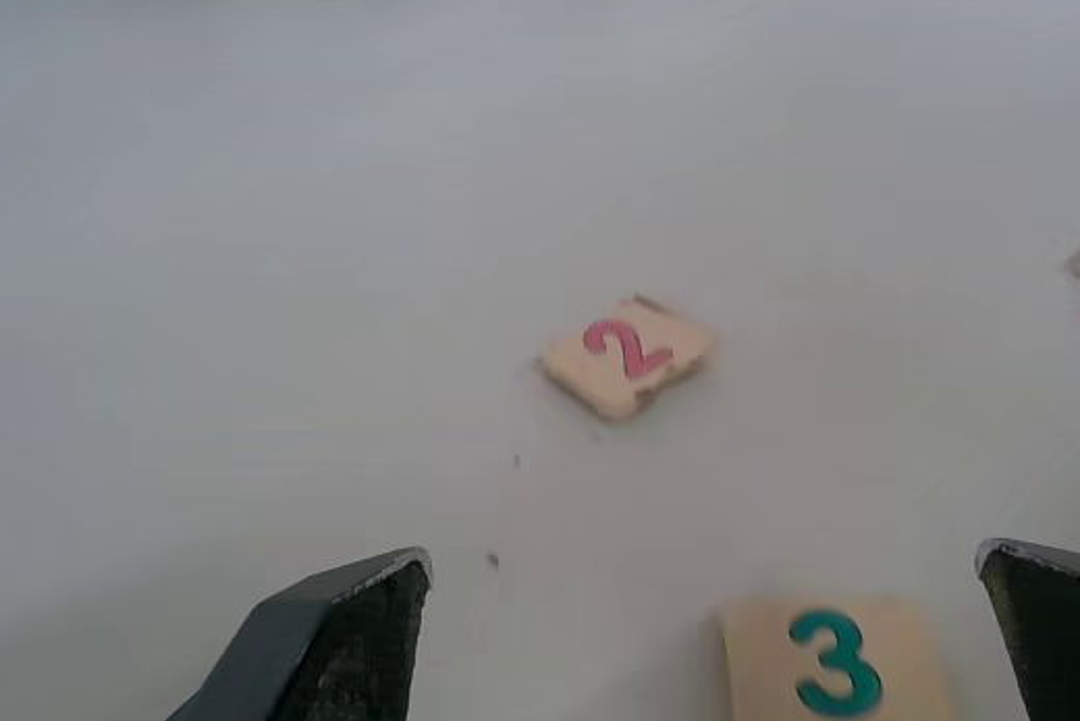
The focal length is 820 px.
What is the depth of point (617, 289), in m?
0.212
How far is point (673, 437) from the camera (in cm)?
17.8
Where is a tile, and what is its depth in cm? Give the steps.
Pixel: (823, 674)
Opposite edges: (729, 678), (939, 668)
Size in pixels = √((939 − 729)² + (678 − 668)²) = 210 px
Real size ≈ 3.6 cm
Distance = focal length × real size ÷ size in pixels = 820 × 3.6 ÷ 210 = 14.1 cm
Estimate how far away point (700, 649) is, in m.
0.144
